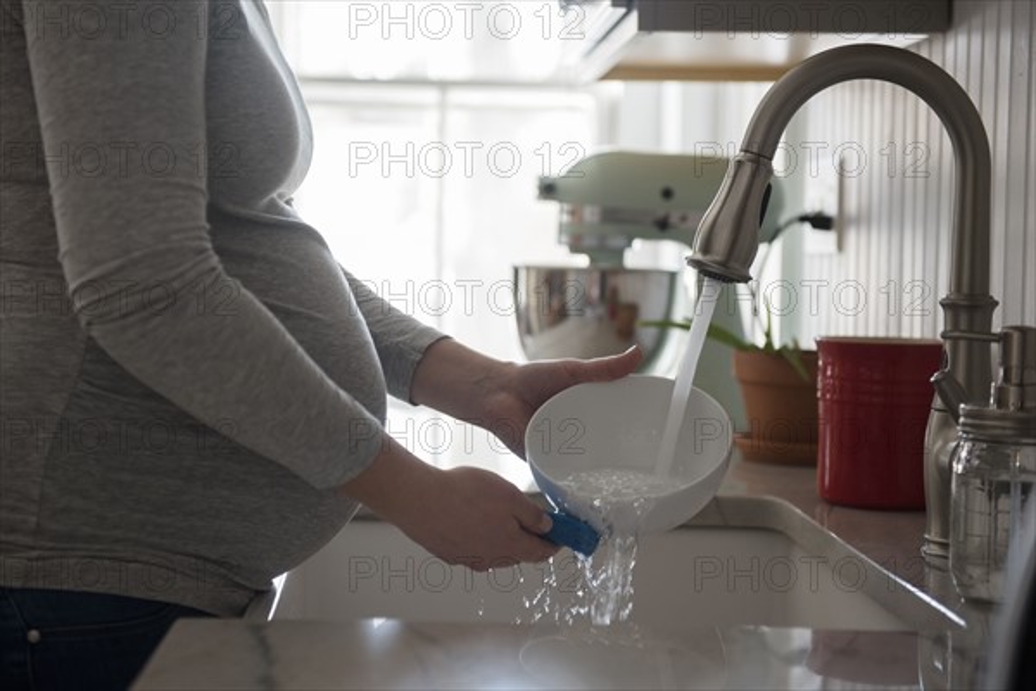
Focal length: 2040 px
Input: What depth does the camera see the red ceramic canister at?
[a] 8.9 feet
[b] 12.5 feet
[c] 17.6 feet
[d] 6.3 feet
Output: [d] 6.3 feet
Input: What is the distance between the camera and the mixer bowl @ [593, 310]?
[a] 19.4 feet
[b] 13.3 feet
[c] 9.1 feet
Output: [c] 9.1 feet
Input: What's the z-distance of the terracotta pot from the camera?
[a] 7.3 feet
[b] 1.0 feet
[c] 3.7 feet
[d] 1.9 feet
Output: [a] 7.3 feet
Input: The white ceramic bowl @ [629, 444] or the stand mixer, farther from camera?
[a] the white ceramic bowl
[b] the stand mixer
Output: [b] the stand mixer
Input: Estimate the camera's range to point [85, 546].
[a] 20.2 feet
[b] 5.0 feet
[c] 10.1 feet
[d] 40.4 feet
Output: [b] 5.0 feet
